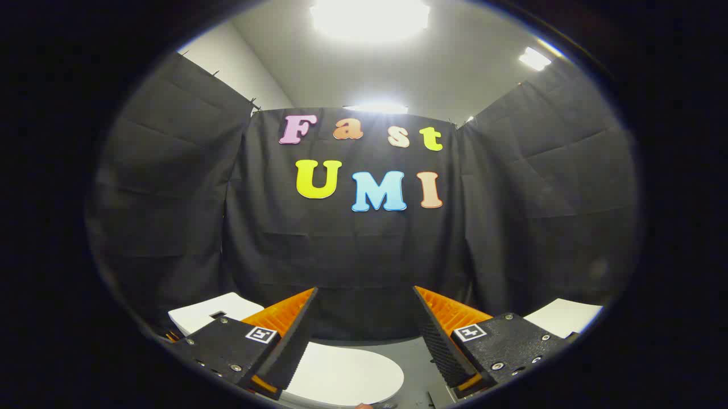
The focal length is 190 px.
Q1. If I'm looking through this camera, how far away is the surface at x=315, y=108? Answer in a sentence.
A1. The surface at x=315, y=108 sits 1.39 m from the camera.

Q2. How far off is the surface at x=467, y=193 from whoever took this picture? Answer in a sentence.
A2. Relative to the camera, the surface at x=467, y=193 sits at a depth of 1.19 m.

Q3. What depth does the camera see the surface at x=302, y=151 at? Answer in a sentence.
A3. In camera coordinates, the surface at x=302, y=151 has a depth of 1.29 m.

